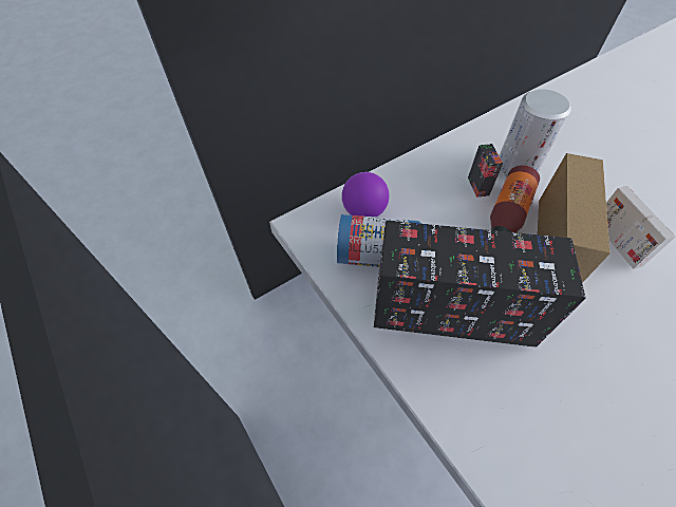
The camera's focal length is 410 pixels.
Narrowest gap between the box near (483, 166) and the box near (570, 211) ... 73 mm
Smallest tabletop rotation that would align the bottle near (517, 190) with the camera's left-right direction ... 61 degrees
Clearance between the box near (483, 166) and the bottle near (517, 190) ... 12 mm
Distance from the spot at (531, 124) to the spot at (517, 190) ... 92 mm
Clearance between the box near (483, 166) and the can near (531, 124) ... 34 mm
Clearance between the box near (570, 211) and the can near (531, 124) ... 41 mm
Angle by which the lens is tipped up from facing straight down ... 35 degrees
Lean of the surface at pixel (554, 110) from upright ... 88 degrees
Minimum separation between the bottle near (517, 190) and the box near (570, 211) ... 11 mm
